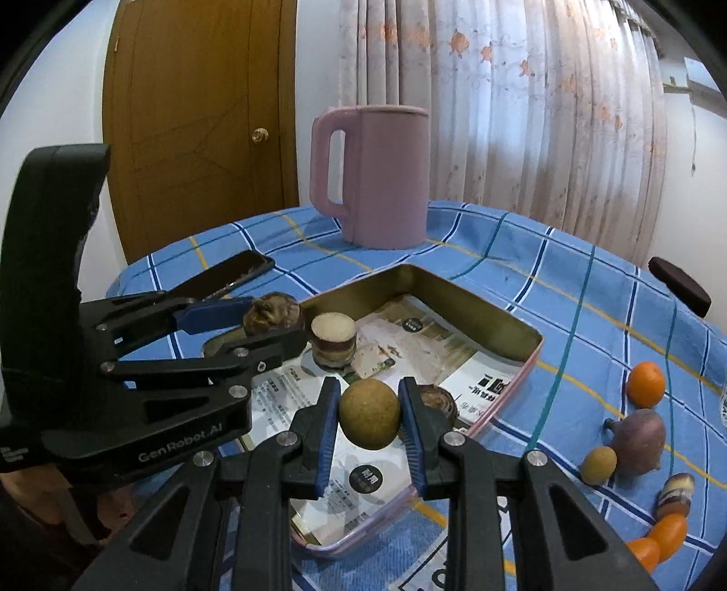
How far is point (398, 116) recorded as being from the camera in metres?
0.297

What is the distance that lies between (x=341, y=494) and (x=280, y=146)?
108.7cm

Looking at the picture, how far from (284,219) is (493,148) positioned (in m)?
1.015

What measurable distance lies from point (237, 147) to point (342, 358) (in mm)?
988

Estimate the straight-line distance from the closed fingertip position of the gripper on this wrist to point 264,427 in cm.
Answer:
8.5

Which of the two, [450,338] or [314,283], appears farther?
[314,283]

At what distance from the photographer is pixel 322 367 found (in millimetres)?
208

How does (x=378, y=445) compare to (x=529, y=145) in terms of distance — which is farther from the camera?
(x=529, y=145)

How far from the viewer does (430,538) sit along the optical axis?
0.107 metres

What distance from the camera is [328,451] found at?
0.266 feet

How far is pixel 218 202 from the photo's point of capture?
2.896 ft

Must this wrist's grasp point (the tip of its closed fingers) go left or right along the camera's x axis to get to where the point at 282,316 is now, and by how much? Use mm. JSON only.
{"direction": "left", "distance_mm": 49}

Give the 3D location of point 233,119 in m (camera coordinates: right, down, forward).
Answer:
(-0.476, -0.694, 0.739)

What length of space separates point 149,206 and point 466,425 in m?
1.137

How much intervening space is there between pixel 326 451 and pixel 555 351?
0.237 m

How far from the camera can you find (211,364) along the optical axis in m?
0.097

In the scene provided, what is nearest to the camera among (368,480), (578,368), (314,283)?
(368,480)

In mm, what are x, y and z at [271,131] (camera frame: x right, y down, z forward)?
(-350, -672, 828)

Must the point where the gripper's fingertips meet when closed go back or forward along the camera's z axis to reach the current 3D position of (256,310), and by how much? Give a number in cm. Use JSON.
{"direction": "forward", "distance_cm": 2.8}

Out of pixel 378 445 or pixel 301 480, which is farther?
pixel 378 445

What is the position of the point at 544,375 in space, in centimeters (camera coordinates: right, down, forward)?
(14.9, 5.2, 19.5)

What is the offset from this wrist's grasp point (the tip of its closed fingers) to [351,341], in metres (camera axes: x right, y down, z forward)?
(-0.012, -0.016, 0.069)

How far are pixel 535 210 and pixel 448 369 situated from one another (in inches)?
51.91

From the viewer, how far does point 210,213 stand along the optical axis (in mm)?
888

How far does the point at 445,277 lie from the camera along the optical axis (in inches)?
12.92

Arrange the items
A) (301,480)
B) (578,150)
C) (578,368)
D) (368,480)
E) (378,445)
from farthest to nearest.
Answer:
(578,150) → (578,368) → (368,480) → (378,445) → (301,480)

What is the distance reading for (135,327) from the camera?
0.110m
